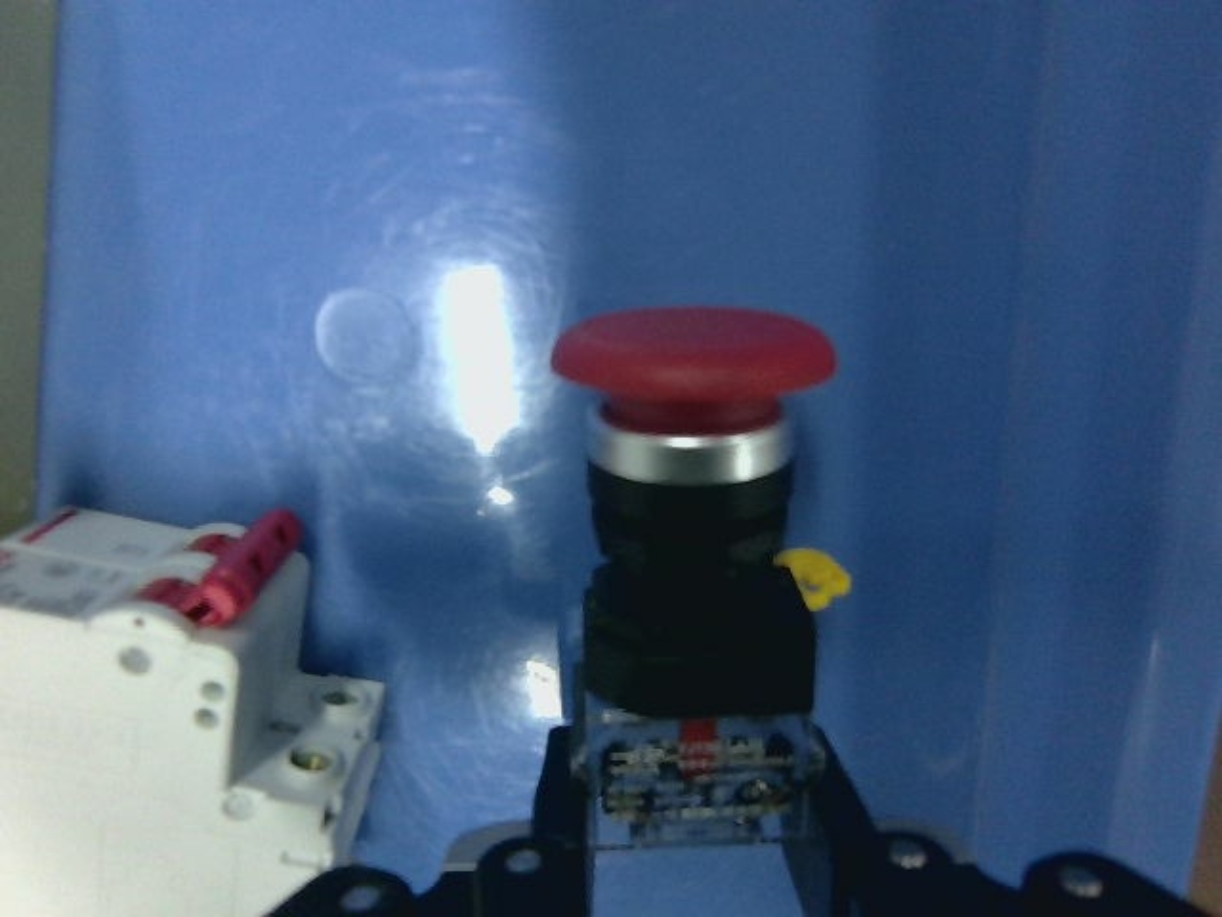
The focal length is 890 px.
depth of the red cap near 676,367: 4.7 inches
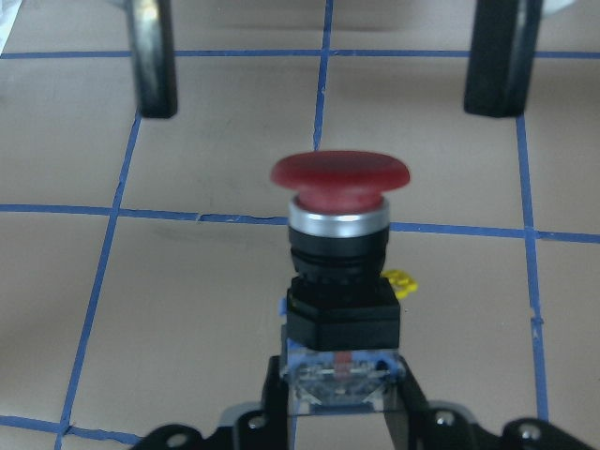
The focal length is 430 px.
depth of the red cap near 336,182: 4.7 inches
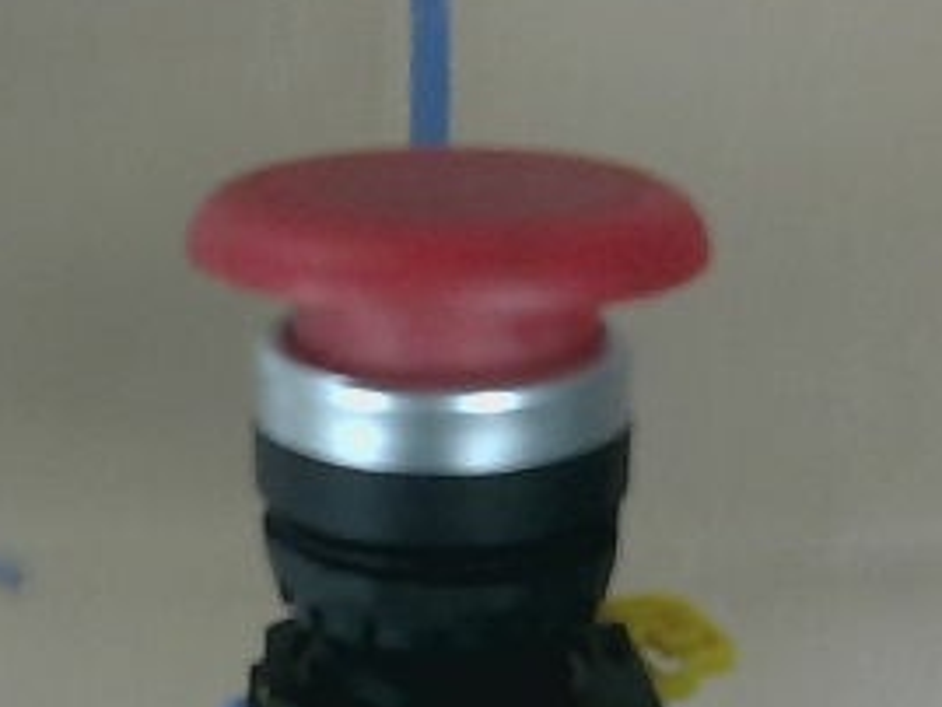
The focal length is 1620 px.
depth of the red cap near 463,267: 4.6 inches
